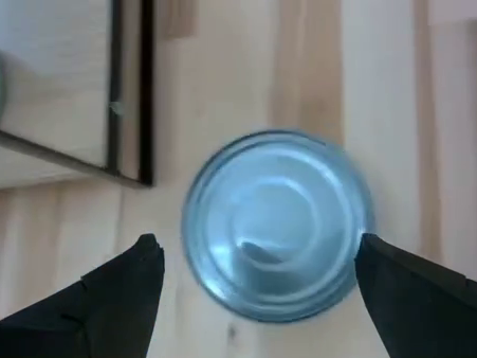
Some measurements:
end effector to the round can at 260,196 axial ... 3 inches
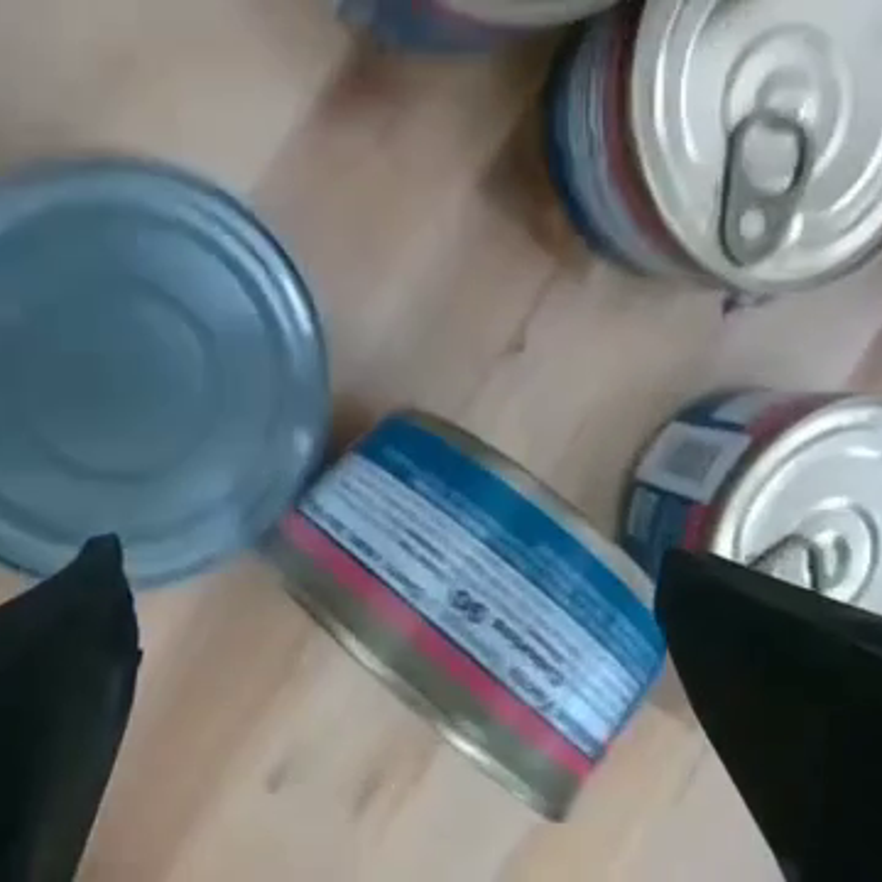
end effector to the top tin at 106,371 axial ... 2 inches
